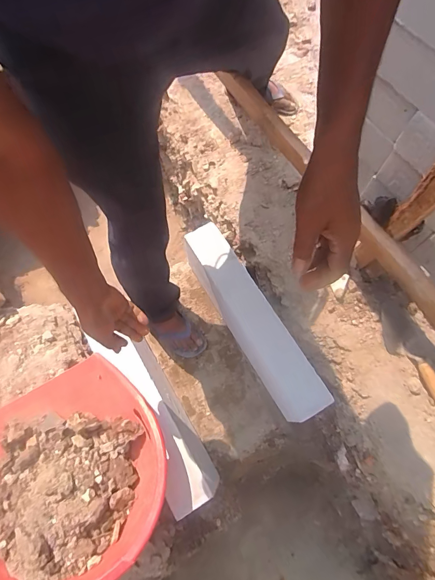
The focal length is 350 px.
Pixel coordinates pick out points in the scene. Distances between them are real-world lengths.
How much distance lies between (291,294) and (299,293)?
0.028 m

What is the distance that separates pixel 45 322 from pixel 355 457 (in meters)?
0.948

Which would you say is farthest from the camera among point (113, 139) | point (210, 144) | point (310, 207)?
point (210, 144)

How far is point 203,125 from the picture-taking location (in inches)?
49.11

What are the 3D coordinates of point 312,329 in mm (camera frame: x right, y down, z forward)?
(271, 112, 992)

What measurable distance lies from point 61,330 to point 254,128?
36.10 inches

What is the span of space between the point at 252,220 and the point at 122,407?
647mm

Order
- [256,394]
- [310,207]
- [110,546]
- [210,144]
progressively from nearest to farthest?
[310,207], [110,546], [256,394], [210,144]

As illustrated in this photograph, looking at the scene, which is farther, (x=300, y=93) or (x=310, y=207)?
(x=300, y=93)

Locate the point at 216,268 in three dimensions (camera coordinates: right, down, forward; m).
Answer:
(-0.001, -0.061, 1.001)

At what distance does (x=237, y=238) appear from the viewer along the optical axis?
1104mm

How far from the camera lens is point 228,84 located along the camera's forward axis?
0.979 metres

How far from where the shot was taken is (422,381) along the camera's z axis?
0.921 metres

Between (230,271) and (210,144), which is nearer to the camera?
(230,271)

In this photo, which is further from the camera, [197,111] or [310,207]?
[197,111]

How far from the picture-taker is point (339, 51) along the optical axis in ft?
1.103

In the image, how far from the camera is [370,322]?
979 mm

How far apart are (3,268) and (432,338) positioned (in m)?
2.027

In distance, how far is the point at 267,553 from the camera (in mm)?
1532

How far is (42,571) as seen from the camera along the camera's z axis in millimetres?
667

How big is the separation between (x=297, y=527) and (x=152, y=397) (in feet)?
3.932

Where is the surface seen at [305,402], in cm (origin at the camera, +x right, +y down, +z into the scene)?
(22.6, 28.9, 89.0)

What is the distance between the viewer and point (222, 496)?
1.038 metres
